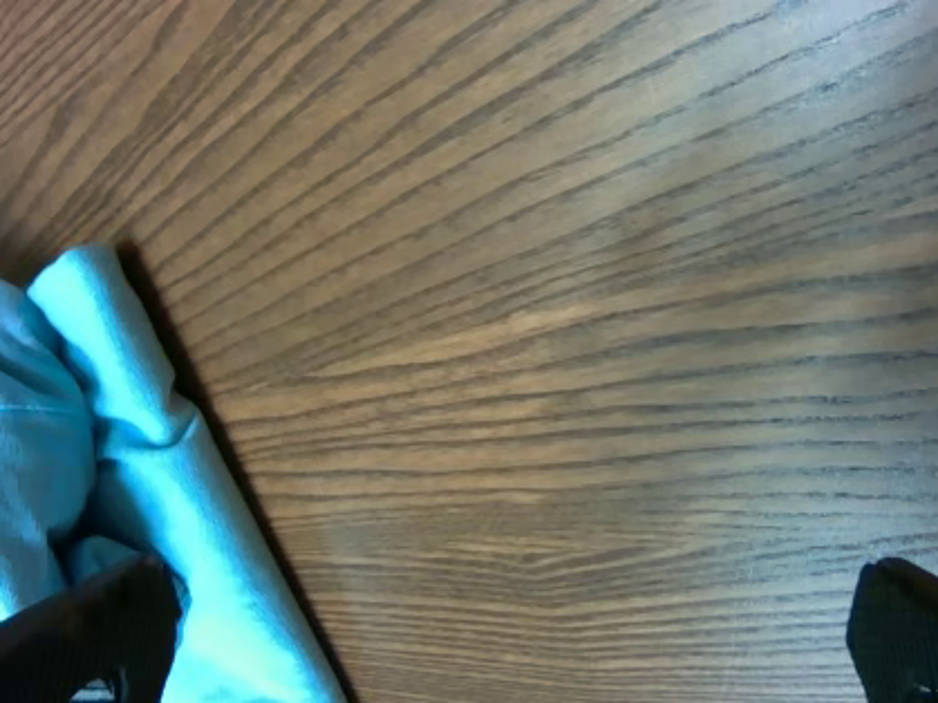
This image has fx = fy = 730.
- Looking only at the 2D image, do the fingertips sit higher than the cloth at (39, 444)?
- No
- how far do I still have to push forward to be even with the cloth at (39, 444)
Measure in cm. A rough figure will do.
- 14 cm
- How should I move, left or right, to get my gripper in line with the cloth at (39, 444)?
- Left
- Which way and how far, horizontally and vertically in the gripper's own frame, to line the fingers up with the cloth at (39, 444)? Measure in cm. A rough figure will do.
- 17 cm to the left, 7 cm down
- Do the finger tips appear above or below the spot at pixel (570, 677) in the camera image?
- Above
